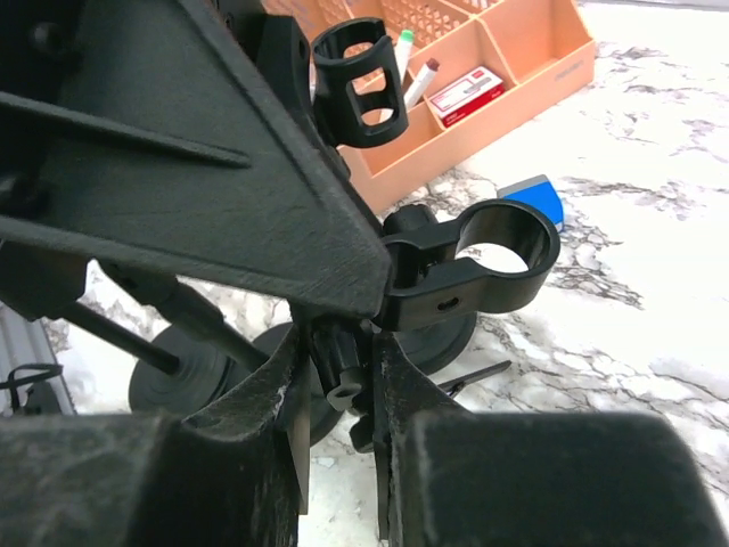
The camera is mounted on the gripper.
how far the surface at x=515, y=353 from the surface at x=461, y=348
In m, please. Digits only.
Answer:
0.038
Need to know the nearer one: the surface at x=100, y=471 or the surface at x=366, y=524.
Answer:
surface at x=100, y=471
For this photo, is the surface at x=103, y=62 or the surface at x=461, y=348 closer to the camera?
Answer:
surface at x=103, y=62
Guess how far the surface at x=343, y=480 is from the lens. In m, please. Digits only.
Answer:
0.309
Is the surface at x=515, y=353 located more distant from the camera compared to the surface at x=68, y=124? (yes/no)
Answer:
yes
